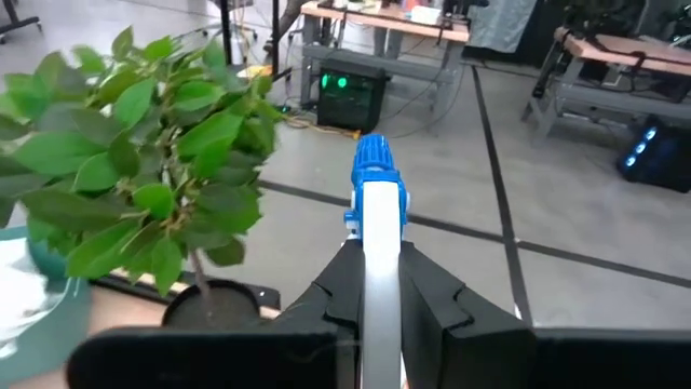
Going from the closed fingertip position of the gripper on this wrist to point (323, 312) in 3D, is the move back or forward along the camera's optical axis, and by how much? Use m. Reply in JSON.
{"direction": "back", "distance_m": 0.046}

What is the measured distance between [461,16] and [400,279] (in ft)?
10.896

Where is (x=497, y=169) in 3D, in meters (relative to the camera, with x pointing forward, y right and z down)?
(2.791, 1.209, -0.221)

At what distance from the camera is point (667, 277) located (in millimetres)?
2038

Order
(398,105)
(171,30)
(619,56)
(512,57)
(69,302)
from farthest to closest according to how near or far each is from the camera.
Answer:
(512,57) → (171,30) → (398,105) → (619,56) → (69,302)

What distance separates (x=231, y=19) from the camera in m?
3.552

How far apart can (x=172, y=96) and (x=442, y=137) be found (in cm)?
305.1

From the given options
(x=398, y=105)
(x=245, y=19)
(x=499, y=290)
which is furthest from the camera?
(x=245, y=19)

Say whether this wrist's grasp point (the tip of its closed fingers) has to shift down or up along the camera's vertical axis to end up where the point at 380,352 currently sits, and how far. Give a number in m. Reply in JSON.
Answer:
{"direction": "down", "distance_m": 0.020}

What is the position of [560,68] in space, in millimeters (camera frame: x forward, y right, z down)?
(3064, 1895, -1128)

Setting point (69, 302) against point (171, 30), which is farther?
point (171, 30)

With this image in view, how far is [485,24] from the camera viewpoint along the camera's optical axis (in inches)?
193.99

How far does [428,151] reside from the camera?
9.402ft

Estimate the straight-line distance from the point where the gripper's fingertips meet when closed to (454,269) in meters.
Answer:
1.892

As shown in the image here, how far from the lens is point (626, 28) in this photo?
286.7 centimetres

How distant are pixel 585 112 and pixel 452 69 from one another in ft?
4.551

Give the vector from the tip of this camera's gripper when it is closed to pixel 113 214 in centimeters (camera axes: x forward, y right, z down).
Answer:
(10.1, -15.0, -0.8)

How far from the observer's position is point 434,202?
2.337 m

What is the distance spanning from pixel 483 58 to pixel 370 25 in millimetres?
3244

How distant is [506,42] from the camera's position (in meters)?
4.983

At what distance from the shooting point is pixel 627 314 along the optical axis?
1772 mm

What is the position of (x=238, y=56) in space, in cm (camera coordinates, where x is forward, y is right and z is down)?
(355.2, -109.3, -142.2)

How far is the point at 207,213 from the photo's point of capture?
9.33 inches

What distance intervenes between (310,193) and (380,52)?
1.533 m

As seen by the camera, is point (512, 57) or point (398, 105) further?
point (512, 57)

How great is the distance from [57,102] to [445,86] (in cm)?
318.4

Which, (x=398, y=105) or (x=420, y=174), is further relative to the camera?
(x=398, y=105)
